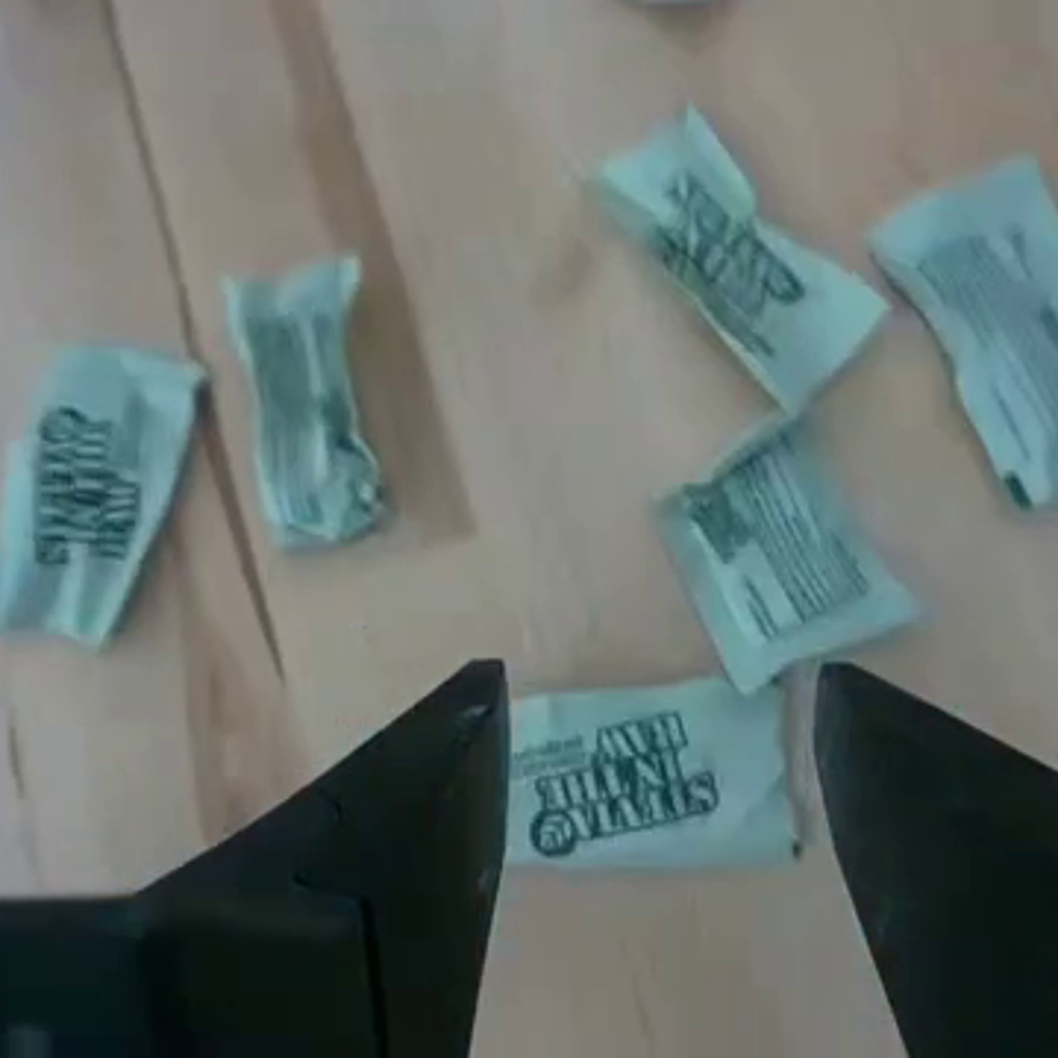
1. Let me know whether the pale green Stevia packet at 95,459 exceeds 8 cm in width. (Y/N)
N.
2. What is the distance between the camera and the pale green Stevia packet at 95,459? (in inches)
7.2 in.
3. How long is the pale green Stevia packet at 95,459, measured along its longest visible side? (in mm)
58 mm.
